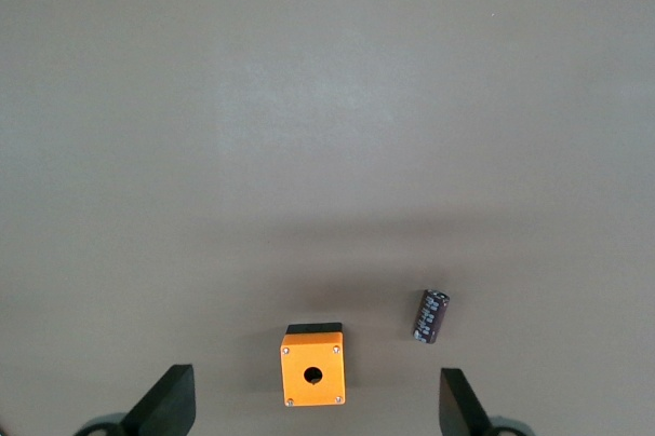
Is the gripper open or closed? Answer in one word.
Open

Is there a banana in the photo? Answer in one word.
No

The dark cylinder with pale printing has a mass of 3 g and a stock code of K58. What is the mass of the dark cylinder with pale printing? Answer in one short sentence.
Its mass is 3 g.

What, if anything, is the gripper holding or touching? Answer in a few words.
Nothing at all

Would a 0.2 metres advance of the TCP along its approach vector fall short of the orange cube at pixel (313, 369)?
yes

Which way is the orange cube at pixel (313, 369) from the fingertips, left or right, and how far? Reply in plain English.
For the orange cube at pixel (313, 369): 0.03 metres to the left.

